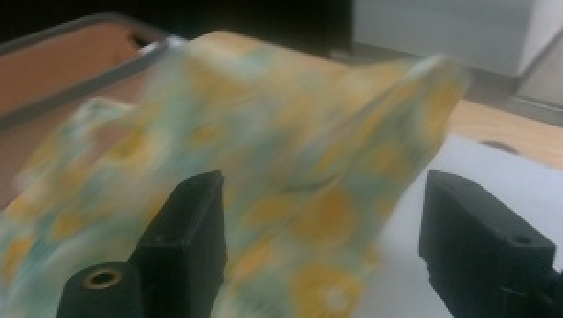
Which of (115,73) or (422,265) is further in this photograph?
(115,73)

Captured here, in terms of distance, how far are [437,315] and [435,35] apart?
5.266ft

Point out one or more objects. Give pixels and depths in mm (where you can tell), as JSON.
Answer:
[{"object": "tray", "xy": [4, 94], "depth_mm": 522}, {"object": "cloth", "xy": [303, 163]}]

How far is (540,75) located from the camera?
163.6 centimetres

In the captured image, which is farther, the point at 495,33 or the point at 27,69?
the point at 495,33

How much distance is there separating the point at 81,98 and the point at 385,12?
1551 mm

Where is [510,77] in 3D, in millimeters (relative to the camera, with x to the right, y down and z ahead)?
(876, -311, 1592)

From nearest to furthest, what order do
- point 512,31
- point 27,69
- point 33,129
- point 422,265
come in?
point 422,265 < point 33,129 < point 27,69 < point 512,31

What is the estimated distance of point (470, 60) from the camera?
5.358 ft

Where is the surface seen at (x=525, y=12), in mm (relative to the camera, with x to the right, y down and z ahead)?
(844, -506, 1446)

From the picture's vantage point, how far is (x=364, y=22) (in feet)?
5.892

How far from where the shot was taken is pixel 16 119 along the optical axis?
372mm

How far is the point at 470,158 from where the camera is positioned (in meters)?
0.379

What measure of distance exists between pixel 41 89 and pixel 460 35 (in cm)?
150.4

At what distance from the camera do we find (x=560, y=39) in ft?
6.161

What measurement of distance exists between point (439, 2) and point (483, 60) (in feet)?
0.911

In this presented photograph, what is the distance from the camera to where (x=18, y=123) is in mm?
374

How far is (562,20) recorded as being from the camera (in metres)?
1.846
